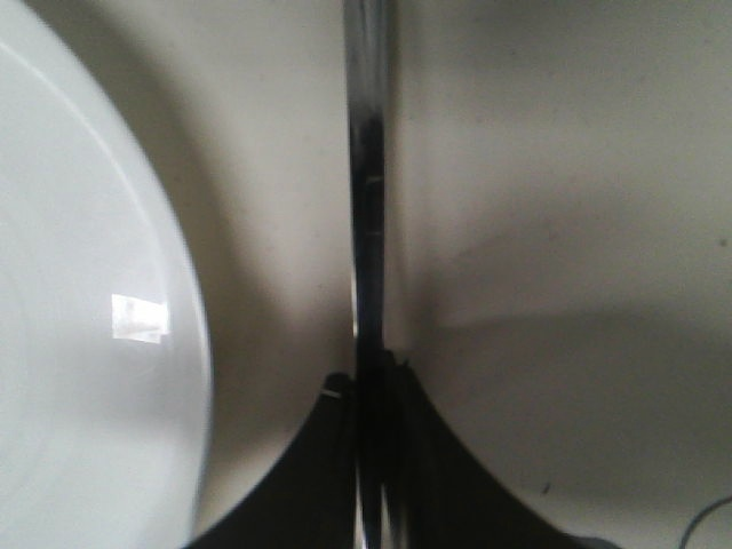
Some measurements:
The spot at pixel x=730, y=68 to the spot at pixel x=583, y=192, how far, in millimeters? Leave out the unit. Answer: 37
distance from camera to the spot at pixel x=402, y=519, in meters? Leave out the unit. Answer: 0.091
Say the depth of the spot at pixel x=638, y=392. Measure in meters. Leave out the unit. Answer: 0.123
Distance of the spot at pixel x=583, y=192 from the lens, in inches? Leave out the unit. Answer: 4.6
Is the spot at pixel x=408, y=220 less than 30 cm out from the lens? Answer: yes
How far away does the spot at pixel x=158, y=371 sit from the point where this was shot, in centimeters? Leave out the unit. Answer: 11.8
